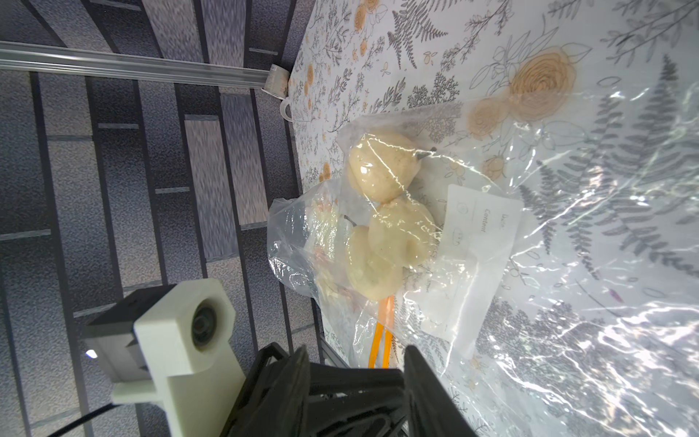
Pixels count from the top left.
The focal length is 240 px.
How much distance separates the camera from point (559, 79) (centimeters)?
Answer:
It's 15.5cm away.
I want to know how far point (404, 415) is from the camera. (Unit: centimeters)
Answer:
13.5cm or so.
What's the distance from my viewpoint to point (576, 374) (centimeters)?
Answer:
The camera is 16.7cm from point (576, 374).
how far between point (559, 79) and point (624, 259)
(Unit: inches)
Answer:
My estimate is 4.3in.
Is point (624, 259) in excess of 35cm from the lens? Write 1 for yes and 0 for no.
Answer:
0
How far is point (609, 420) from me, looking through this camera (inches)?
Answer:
6.1in.
